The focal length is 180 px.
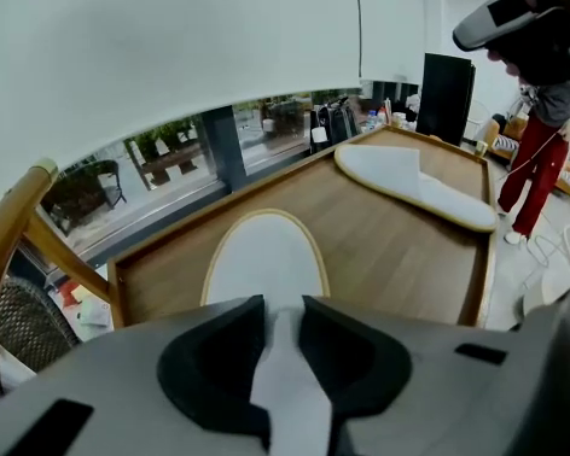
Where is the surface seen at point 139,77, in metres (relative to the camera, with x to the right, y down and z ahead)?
(-0.353, -0.353, 0.278)

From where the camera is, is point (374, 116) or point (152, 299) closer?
point (152, 299)

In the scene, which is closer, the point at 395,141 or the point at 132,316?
the point at 132,316

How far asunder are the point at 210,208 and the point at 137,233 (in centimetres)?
57.0

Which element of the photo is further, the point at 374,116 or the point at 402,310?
the point at 374,116

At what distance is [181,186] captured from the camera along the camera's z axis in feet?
2.490

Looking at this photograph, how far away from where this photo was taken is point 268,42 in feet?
1.379

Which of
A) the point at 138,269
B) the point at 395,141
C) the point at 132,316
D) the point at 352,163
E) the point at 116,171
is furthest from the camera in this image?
the point at 116,171

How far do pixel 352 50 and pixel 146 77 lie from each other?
946mm

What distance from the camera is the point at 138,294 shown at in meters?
0.150

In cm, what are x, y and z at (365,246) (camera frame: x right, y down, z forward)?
(8.5, 2.1, 18.6)

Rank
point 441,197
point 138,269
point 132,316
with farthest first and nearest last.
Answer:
point 441,197 → point 138,269 → point 132,316

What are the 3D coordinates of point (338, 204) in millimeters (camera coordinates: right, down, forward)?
(71, -30, 235)

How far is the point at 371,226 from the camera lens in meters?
0.205

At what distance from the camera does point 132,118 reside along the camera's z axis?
12.66 inches

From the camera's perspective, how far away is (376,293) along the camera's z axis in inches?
5.88

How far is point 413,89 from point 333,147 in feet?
7.823

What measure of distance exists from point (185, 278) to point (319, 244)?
14.2cm

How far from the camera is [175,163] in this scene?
2.545 feet

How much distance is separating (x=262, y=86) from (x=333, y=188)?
0.503 metres

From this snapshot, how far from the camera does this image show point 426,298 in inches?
5.44

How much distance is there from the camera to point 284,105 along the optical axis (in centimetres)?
94.3

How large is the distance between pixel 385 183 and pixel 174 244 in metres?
0.296
